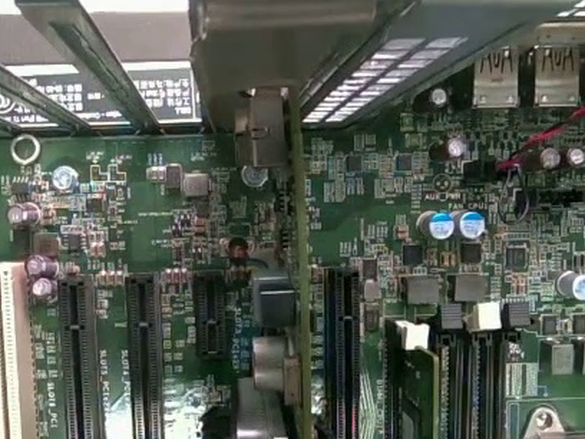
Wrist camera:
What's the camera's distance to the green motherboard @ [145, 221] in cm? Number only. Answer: 17.1
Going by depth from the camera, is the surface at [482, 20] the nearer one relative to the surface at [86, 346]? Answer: yes
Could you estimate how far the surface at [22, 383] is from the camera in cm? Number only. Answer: 15.7
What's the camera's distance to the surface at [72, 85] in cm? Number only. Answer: 17.0
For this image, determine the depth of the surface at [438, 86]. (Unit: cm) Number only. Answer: 17.3
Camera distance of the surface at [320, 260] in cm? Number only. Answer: 17.8
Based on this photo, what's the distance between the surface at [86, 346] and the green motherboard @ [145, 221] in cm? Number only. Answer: 4.3
